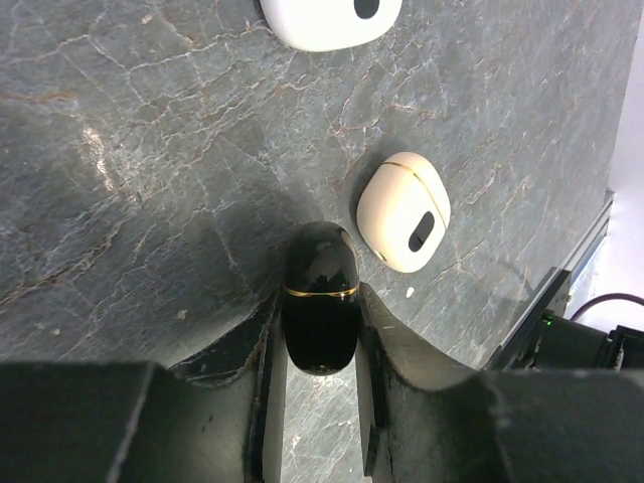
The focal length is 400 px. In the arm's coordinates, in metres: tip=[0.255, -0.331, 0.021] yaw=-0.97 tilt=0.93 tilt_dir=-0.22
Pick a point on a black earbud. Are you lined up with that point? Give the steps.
Black earbud: pixel (320, 307)
Going straight down, the gripper lands at: (299, 282)
Offset right in the image ≈ -0.025 m, ignoring height (the point only appears right of the landing spot because of the viewpoint)
Offset up in the image ≈ 0.013 m, ignoring height (the point only appears below the landing spot because of the viewpoint)
Image right, in the arm's axes = (cos(yaw), sin(yaw)) = (cos(-0.97), sin(-0.97)) = (0.565, -0.825)
Image up, in the arm's axes = (-sin(yaw), cos(yaw)) = (0.825, 0.565)
Move = offset right × image right + offset up × image up = -0.025 × (0.565, -0.825) + 0.013 × (0.825, 0.565) = (-0.003, 0.028) m
Goal = tip + move = (0.255, -0.331) + (-0.003, 0.028) = (0.252, -0.303) m
Distance to move = √((-0.003)² + 0.028²) = 0.028 m
Lined up (within 0.02 m)? 0.028 ≥ 0.02, so no
